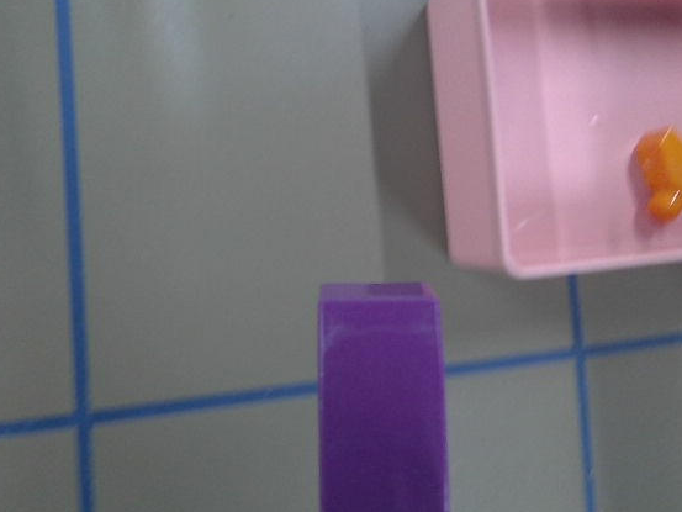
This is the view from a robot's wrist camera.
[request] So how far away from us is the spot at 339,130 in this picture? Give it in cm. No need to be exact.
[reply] Approximately 46 centimeters.
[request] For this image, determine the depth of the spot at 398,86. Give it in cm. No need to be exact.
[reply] It's 47 centimeters away.
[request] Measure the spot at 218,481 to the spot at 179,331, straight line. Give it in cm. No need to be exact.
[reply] Straight line: 11 centimeters.
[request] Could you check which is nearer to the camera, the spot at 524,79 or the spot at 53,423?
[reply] The spot at 53,423 is in front.
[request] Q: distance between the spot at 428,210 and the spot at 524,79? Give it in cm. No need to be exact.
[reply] 15 centimeters
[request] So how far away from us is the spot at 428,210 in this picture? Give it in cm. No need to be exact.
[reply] About 47 centimeters from the camera.
